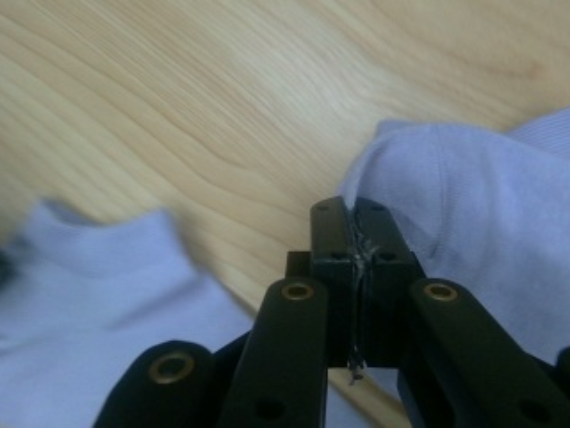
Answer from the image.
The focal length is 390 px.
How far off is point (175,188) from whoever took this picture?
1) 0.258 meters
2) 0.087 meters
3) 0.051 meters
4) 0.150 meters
4) 0.150 meters
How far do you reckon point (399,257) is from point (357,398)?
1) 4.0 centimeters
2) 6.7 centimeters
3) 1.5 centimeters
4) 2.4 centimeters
2) 6.7 centimeters
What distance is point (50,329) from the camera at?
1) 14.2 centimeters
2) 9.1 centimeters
1) 14.2 centimeters
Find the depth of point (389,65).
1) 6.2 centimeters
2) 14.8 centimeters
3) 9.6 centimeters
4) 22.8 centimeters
2) 14.8 centimeters
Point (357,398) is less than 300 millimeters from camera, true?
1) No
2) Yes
2) Yes
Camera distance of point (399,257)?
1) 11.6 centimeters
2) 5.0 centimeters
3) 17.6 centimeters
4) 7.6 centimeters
4) 7.6 centimeters
